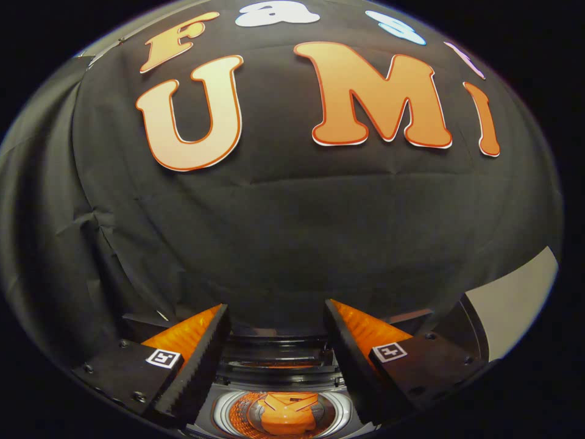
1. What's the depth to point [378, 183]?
Roughly 41.5 centimetres.
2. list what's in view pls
Colourful cut-out letters on a wrinkled black backdrop, two black and orange gripper fingers with square black-and-white markers, and a pale panel at the right.
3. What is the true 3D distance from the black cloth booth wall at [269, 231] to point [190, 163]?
The distance is about 27.7 centimetres.
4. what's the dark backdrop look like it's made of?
Black fabric
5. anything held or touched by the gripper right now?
No, the jaws are open with nothing between them.
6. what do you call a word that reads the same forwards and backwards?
It's called a palindrome.
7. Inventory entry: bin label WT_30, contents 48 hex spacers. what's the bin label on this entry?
WT_30
